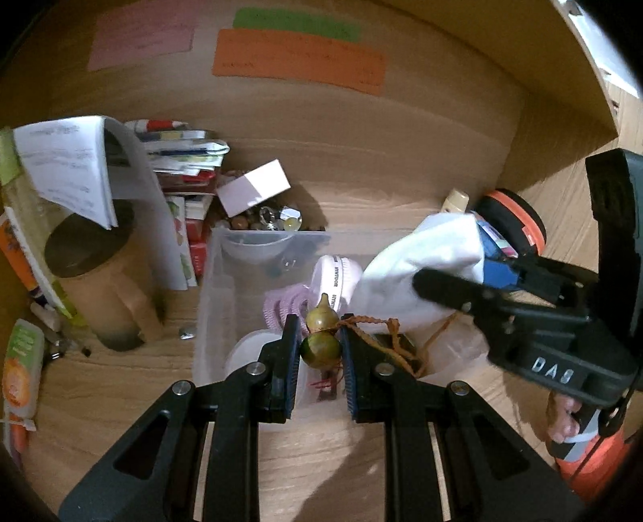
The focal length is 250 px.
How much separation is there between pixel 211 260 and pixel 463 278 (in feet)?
0.56

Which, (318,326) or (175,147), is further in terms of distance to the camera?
(175,147)

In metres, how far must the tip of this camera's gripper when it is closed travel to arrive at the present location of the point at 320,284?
0.05

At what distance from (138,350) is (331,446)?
189 millimetres

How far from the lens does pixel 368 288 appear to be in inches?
5.91

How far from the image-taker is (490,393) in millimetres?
196

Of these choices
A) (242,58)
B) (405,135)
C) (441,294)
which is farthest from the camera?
(405,135)

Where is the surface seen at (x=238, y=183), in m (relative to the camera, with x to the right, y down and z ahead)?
(-0.083, -0.079, 0.228)

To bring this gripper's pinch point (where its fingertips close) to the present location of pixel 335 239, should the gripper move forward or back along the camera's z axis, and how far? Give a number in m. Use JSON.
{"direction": "forward", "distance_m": 0.107}

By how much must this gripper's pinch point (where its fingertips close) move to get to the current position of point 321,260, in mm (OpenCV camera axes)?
(0, -36, 56)

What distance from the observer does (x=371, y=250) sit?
0.858 ft

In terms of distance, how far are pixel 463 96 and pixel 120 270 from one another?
46.4 cm

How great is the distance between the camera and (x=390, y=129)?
11.65 inches

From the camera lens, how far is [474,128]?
31.2cm

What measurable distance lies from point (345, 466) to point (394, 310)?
0.13 meters

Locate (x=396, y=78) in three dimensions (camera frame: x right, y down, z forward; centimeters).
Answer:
(9.7, -23.9, 24.6)

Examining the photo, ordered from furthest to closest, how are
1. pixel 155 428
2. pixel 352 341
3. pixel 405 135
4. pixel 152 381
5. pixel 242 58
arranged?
pixel 405 135 > pixel 242 58 > pixel 152 381 > pixel 352 341 > pixel 155 428

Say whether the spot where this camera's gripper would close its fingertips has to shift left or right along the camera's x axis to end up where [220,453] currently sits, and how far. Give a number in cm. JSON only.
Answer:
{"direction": "left", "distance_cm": 2.4}

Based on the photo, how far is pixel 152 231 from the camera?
0.19 meters

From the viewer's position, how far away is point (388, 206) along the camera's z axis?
38.1cm

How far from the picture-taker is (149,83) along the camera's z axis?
0.568 ft

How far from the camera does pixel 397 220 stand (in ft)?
1.32

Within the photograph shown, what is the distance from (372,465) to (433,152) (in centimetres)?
40.5

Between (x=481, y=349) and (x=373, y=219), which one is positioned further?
(x=373, y=219)

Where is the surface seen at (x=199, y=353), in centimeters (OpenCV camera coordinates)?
(-6.8, 5.0, 11.8)

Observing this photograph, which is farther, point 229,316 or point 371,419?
point 229,316

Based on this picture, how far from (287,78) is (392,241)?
22.3 cm
